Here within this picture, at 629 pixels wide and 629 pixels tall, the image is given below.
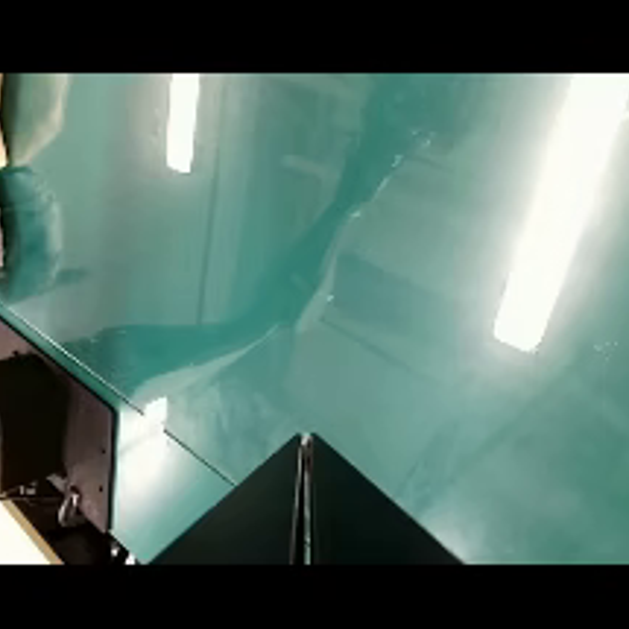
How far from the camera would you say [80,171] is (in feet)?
1.99

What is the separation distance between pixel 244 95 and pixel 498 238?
20.3 centimetres

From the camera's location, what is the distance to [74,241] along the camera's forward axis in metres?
0.64

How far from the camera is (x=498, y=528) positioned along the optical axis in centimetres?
41.7

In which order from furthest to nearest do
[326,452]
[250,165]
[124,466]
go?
[124,466] → [250,165] → [326,452]

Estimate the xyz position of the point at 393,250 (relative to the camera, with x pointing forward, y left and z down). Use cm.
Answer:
(41.7, -4.8, -3.9)

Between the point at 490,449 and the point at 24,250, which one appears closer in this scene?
the point at 490,449

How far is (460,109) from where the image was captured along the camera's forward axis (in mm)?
371

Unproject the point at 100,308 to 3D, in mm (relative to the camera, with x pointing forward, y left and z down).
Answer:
(640, 207, -6)

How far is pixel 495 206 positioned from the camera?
0.37m

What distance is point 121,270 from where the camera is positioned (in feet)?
1.98

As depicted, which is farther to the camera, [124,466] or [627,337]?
[124,466]

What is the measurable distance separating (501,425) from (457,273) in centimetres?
9.3

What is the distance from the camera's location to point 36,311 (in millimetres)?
724

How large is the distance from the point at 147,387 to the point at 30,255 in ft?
0.69

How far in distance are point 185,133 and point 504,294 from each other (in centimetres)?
27.0

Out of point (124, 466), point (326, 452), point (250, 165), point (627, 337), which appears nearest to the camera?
point (326, 452)

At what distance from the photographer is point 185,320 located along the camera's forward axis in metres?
0.56

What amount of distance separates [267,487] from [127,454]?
58.7 cm

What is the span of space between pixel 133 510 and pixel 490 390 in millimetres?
455

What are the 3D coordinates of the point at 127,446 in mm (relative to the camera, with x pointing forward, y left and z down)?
(673, 193, 135)

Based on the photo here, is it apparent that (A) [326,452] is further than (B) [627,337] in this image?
No

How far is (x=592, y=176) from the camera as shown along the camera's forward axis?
33.8cm
